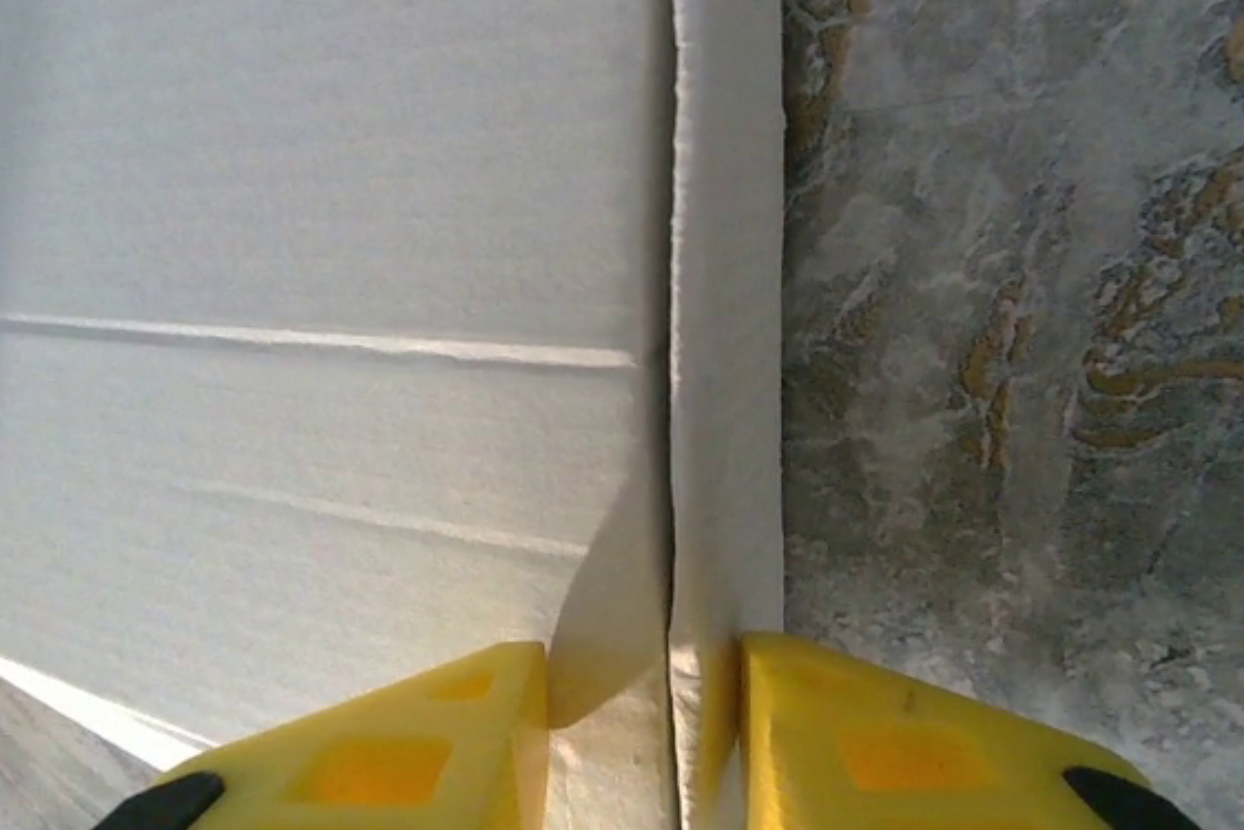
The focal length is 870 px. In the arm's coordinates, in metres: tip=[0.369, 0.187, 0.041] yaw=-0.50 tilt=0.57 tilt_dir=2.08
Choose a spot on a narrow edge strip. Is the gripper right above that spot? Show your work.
Narrow edge strip: pixel (727, 264)
Spot straight below the gripper: (668, 655)
Error right in the picture ≈ 0.003 m
Error up in the picture ≈ 0.044 m
Picture right, in the arm's axes = (cos(yaw), sin(yaw)) = (cos(-0.50), sin(-0.50)) = (0.878, -0.479)
Picture up, in the arm's axes = (-sin(yaw), cos(yaw)) = (0.479, 0.878)
Move = error right * picture right + error up * picture up = 0.003 * (0.878, -0.479) + 0.044 * (0.479, 0.878) = (0.024, 0.037) m
Target = tip + move = (0.369, 0.187) + (0.024, 0.037) = (0.393, 0.224) m
Distance to move = sqrt(0.024^2 + 0.037^2) = 0.044 m
Lined up (within 0.02 m)? 0.044 >= 0.02, so no
